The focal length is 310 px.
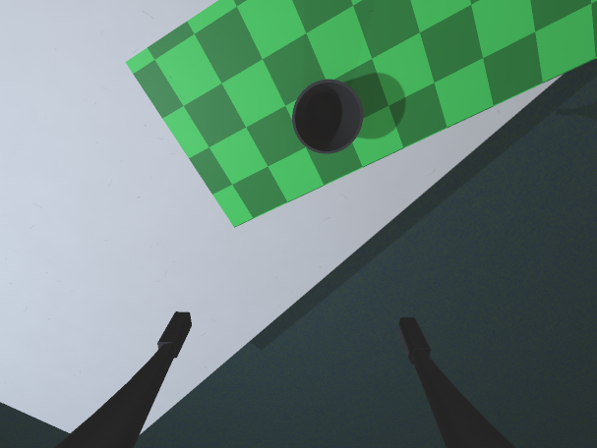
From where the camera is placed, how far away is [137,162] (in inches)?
17.15

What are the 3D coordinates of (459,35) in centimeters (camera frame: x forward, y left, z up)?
(36.1, -18.9, 22.1)

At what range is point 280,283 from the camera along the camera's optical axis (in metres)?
0.52

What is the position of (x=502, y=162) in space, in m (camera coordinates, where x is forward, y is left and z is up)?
(1.126, -0.750, 0.225)

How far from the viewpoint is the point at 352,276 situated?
1356 mm

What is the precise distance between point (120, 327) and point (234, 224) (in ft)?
1.05

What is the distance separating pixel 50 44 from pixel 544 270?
171.5 centimetres

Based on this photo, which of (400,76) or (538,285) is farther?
(538,285)

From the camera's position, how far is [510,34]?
359mm

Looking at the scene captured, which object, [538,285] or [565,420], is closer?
[538,285]

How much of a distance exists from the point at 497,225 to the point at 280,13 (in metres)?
1.23

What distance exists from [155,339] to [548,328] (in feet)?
5.69

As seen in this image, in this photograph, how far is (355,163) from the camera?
0.43 m

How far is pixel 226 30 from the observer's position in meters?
0.36

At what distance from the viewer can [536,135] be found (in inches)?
42.58

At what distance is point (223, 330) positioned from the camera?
568mm
